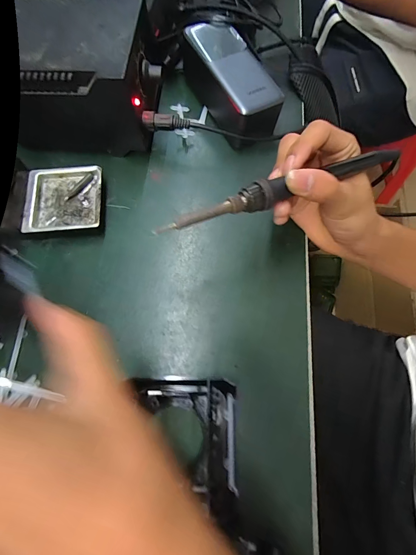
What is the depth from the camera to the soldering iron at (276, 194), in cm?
22.5
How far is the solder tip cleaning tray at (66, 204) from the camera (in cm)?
29.6
